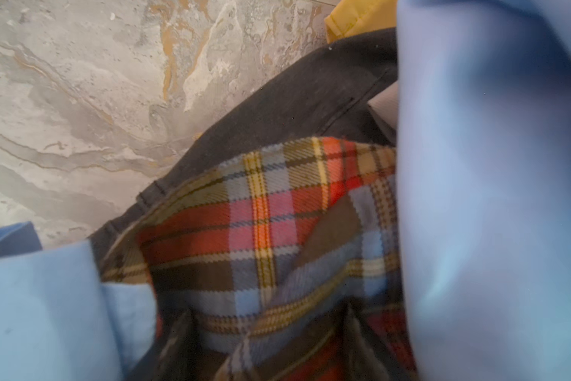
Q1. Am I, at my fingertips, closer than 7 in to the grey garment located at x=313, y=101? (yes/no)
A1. yes

